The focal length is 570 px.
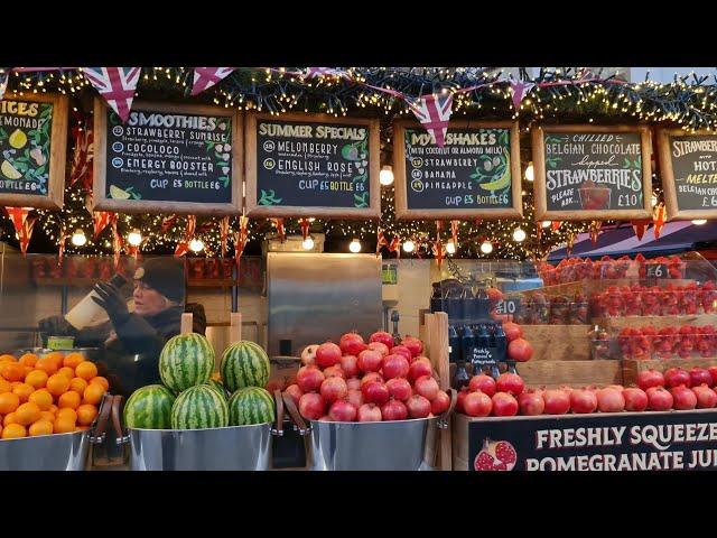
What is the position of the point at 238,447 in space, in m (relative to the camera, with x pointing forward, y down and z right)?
(2.58, 0.81, -0.55)

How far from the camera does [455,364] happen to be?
11.5 ft

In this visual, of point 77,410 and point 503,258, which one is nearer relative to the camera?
point 77,410

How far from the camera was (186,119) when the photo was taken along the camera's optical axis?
10.9 ft

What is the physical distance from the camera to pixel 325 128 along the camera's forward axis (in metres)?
3.54

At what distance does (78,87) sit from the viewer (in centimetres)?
304

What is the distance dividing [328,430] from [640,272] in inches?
114

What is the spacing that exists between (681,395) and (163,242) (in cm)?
773

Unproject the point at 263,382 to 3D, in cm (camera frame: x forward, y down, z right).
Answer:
(311, 62, -52)

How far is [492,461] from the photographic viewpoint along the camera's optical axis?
3055mm

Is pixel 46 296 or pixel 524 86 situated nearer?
pixel 524 86

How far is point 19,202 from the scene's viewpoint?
305cm

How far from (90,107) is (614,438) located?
3.56 meters

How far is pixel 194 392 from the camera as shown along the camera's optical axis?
265cm

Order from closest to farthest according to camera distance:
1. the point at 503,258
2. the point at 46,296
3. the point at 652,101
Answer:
the point at 652,101 → the point at 46,296 → the point at 503,258

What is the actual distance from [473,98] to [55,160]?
240cm

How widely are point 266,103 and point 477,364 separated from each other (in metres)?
2.00

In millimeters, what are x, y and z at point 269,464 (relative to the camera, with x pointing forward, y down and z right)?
(2689, 925, -422)

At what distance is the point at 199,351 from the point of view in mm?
2895

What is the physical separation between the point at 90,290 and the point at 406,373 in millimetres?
6286

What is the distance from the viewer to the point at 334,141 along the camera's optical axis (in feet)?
11.6

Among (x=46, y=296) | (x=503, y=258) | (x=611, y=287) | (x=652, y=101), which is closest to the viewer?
(x=652, y=101)

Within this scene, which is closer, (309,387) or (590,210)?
(309,387)
